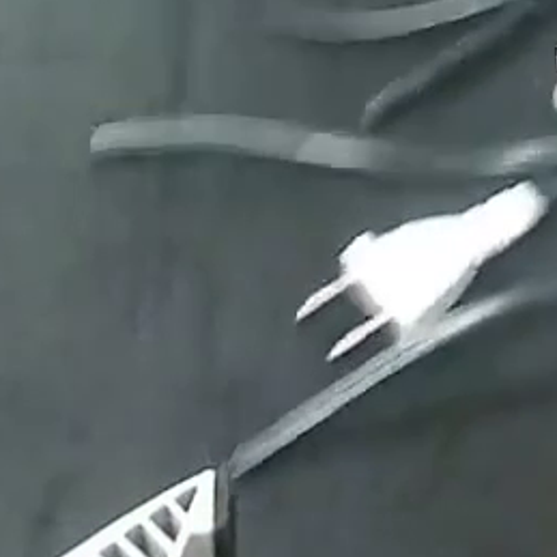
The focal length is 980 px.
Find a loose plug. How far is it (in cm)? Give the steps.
Position in the image: (416, 265)
Opposite edges: (402, 225), (453, 305)
Span in the image = sqrt((453 - 402)**2 + (305 - 225)**2) = 95 px
Real span ~ 2.0 cm
Depth = focal length * real span / span in the image = 980 * 2.0 / 95 = 20.6 cm
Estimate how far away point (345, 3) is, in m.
0.255
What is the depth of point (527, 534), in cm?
17.5
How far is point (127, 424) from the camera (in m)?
0.205
